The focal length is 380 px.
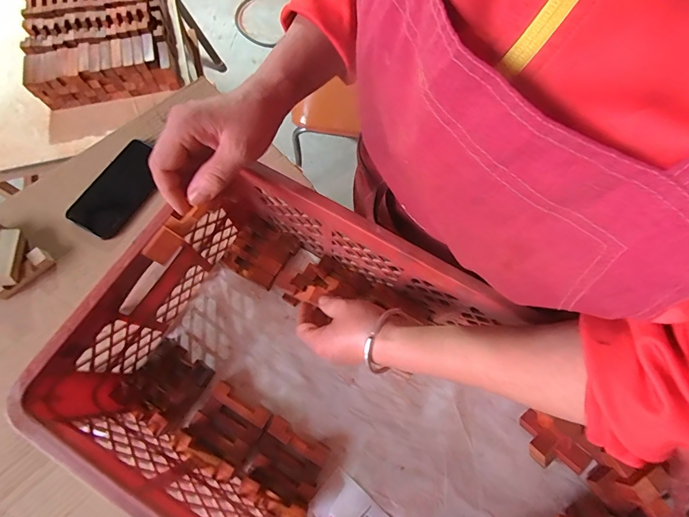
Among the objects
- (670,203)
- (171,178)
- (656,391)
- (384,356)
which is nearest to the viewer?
(670,203)

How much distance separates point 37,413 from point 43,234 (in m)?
0.34

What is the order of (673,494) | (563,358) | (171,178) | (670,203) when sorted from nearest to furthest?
(670,203)
(563,358)
(171,178)
(673,494)

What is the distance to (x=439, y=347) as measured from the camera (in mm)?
333

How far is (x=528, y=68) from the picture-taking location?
0.18m

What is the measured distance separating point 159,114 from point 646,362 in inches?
27.93

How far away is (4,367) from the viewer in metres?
0.53

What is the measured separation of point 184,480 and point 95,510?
17.5cm

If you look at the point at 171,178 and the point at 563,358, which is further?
the point at 171,178

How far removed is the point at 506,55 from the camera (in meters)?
0.19

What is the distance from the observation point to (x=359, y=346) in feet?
1.22

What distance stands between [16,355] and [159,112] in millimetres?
418

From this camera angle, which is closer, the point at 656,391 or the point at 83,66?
the point at 656,391

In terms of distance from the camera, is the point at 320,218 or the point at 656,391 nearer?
the point at 656,391

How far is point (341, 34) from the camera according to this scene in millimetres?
347

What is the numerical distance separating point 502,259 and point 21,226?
659 millimetres

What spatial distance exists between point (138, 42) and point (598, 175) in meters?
1.00

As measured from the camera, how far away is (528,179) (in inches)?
7.42

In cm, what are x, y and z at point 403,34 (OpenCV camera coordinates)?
(3.6, -13.3, 22.3)

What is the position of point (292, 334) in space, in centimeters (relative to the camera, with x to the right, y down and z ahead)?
(-7.1, 10.4, 52.7)

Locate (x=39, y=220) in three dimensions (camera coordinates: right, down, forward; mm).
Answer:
(-456, -57, 573)

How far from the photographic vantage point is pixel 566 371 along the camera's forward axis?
0.905 feet

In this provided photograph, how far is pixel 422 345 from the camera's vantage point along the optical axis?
1.119 ft
